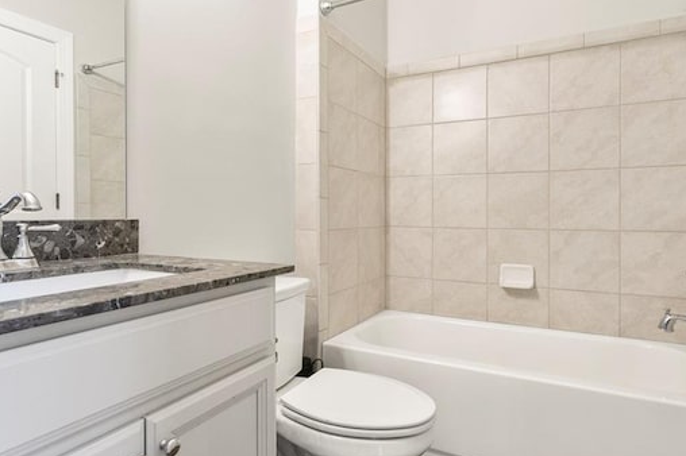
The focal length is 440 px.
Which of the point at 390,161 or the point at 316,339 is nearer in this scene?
the point at 316,339

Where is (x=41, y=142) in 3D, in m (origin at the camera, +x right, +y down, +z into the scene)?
(-0.80, -0.23, 1.17)

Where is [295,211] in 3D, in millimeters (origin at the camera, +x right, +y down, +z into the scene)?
(-211, -74, 1928)

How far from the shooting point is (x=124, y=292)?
753mm

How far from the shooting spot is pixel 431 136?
243 centimetres

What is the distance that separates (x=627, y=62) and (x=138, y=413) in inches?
92.5

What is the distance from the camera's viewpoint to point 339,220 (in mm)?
2045

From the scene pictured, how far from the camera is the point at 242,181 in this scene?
176 centimetres

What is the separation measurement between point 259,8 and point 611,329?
2.14m

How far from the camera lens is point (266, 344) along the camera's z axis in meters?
1.08

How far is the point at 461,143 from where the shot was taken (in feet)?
7.72

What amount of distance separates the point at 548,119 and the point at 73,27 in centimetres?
200

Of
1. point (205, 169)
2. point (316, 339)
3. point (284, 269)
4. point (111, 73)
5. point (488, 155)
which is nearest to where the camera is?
point (284, 269)

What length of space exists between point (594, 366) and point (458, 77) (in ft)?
5.19

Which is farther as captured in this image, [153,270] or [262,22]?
[262,22]

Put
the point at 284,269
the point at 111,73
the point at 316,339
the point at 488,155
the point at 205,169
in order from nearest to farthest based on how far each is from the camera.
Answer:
the point at 284,269 → the point at 111,73 → the point at 205,169 → the point at 316,339 → the point at 488,155

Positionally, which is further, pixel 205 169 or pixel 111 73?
pixel 205 169

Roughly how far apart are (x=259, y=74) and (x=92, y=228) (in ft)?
3.05

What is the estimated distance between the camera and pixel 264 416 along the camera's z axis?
1068 millimetres

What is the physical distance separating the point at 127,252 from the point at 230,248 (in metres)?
0.40

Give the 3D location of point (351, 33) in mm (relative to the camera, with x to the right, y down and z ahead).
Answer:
(43, -964, 2176)

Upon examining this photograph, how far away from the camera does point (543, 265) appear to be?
2.20 meters

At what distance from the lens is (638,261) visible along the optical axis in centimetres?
202
